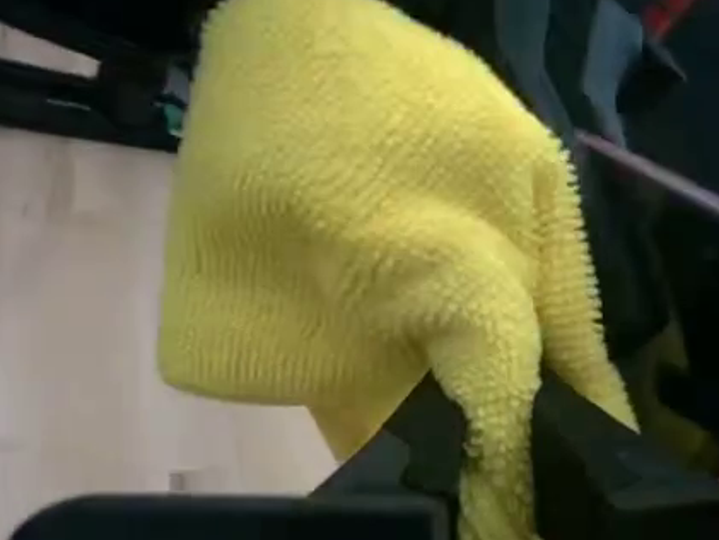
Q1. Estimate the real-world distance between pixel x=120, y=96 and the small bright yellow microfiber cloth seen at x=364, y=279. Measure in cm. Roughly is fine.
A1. I'd say 51 centimeters.

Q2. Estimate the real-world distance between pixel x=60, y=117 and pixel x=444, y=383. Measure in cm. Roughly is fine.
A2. I'd say 53 centimeters.

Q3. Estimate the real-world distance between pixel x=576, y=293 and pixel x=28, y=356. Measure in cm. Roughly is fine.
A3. I'd say 37 centimeters.

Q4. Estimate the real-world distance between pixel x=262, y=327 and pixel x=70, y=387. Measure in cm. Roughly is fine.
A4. I'd say 31 centimeters.

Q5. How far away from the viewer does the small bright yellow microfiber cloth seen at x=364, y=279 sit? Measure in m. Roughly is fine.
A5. The depth is 0.09 meters.

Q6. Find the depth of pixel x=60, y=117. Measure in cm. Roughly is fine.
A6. About 51 centimeters from the camera.

